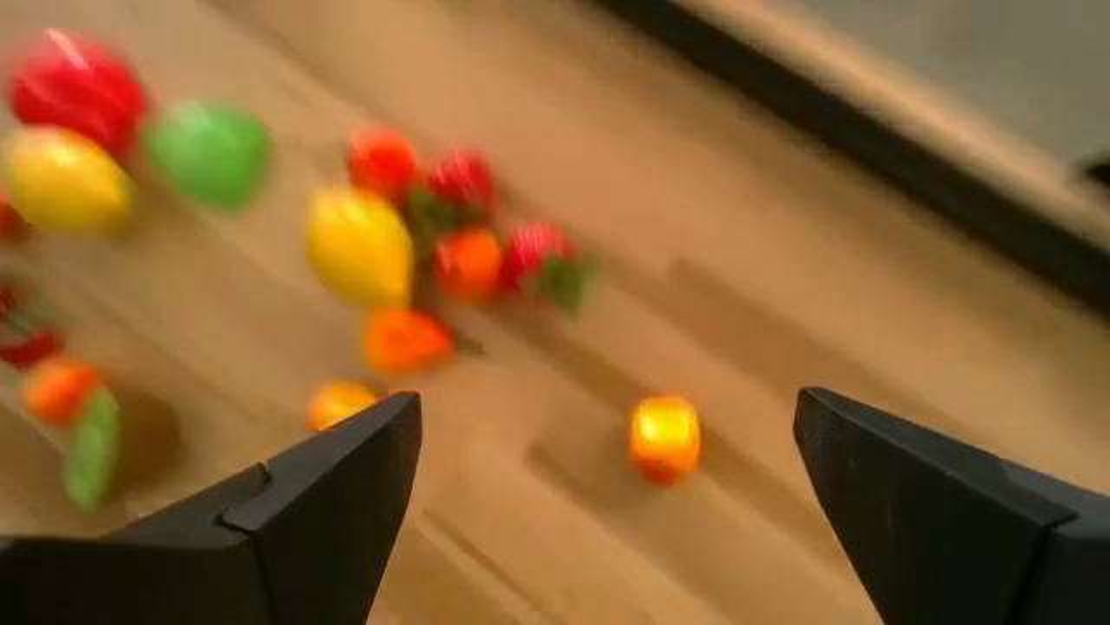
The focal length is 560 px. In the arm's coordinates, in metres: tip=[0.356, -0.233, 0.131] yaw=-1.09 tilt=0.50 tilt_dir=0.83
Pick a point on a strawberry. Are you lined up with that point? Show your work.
Strawberry: pixel (545, 269)
Where the gripper would land: (647, 390)
Offset right in the image ~ -0.038 m
Offset up in the image ~ 0.047 m
Image right, in the arm's axes = (cos(yaw), sin(yaw)) = (cos(-1.09), sin(-1.09)) = (0.462, -0.887)
Image up, in the arm's axes = (-sin(yaw), cos(yaw)) = (0.887, 0.462)
Move = offset right * image right + offset up * image up = -0.038 * (0.462, -0.887) + 0.047 * (0.887, 0.462) = (0.024, 0.055) m
Target = tip + move = (0.356, -0.233) + (0.024, 0.055) = (0.380, -0.178) m
Distance to move = sqrt(0.024**2 + 0.055**2) = 0.060 m
Lined up (within 0.02 m)? 0.060 >= 0.02, so no
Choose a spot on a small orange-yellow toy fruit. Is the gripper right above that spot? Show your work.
Small orange-yellow toy fruit: pixel (665, 434)
Where the gripper would land: (647, 390)
Offset right in the image ~ 0.008 m
Offset up in the image ~ -0.017 m
Image right, in the arm's axes = (cos(yaw), sin(yaw)) = (cos(-1.09), sin(-1.09)) = (0.462, -0.887)
Image up, in the arm's axes = (-sin(yaw), cos(yaw)) = (0.887, 0.462)
Move = offset right * image right + offset up * image up = 0.008 * (0.462, -0.887) + (-0.017) * (0.887, 0.462) = (-0.011, -0.015) m
Target = tip + move = (0.356, -0.233) + (-0.011, -0.015) = (0.345, -0.248) m
Distance to move = sqrt((-0.011)**2 + (-0.015)**2) = 0.019 m
Lined up (within 0.02 m)? 0.019 < 0.02, so yes
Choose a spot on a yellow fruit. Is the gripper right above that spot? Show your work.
Yellow fruit: pixel (356, 233)
Where the gripper would land: (647, 390)
Offset right in the image ~ -0.113 m
Offset up in the image ~ 0.062 m
Image right, in the arm's axes = (cos(yaw), sin(yaw)) = (cos(-1.09), sin(-1.09)) = (0.462, -0.887)
Image up, in the arm's axes = (-sin(yaw), cos(yaw)) = (0.887, 0.462)
Move = offset right * image right + offset up * image up = -0.113 * (0.462, -0.887) + 0.062 * (0.887, 0.462) = (0.003, 0.129) m
Target = tip + move = (0.356, -0.233) + (0.003, 0.129) = (0.359, -0.104) m
Distance to move = sqrt(0.003**2 + 0.129**2) = 0.129 m
Lined up (within 0.02 m)? 0.129 >= 0.02, so no
